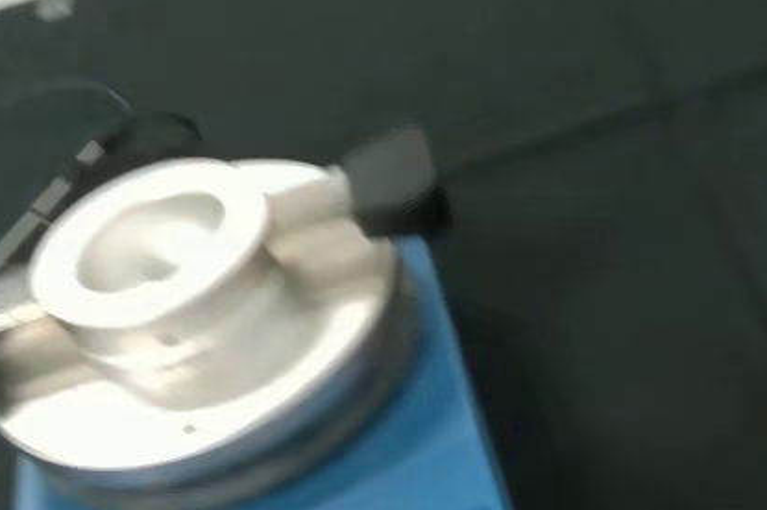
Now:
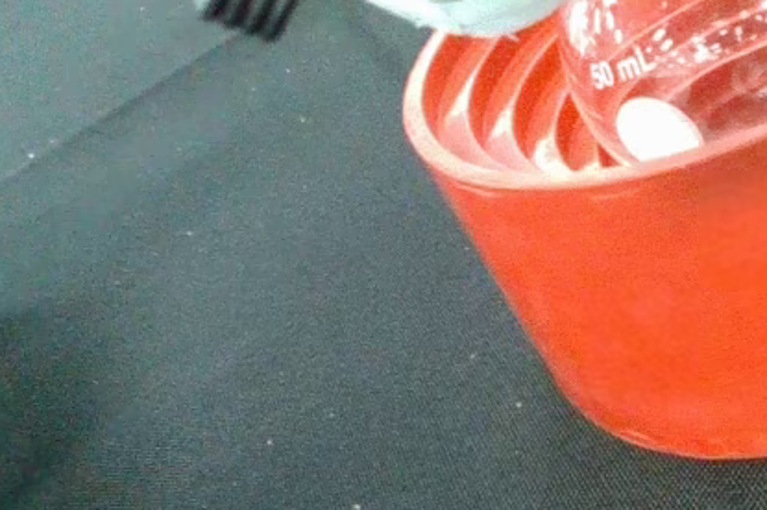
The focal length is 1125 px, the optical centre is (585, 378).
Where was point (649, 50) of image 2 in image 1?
out of view
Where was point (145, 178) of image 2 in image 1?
[539, 220]
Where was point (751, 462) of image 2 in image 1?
out of view
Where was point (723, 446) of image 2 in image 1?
out of view
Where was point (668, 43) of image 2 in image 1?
out of view
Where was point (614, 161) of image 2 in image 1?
out of view
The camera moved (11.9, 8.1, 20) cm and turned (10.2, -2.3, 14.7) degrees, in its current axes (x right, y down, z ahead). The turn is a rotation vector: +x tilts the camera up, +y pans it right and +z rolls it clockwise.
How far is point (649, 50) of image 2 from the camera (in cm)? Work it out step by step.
In image 1: out of view, so can't triangulate
Depth ≈ 15.5 cm
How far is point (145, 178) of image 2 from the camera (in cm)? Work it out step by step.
In image 1: (539, 220)
Lens distortion: small
Corrected for the turn = (539, 220) rotated by (-10.2, 2.3, -14.7) degrees = (571, 430)
Parallax in x = 571 - 145 = 426 px
Pixels from centre = 571 - 585 = -14 px
Depth = (focal length · move right - pixels from centre · move ahead) / parallax = (1125 · 11.9 - (-14) · 20) / 426 = (13387.5 - (-280)) / 426 = 13667.5 / 426 = 32.1 cm
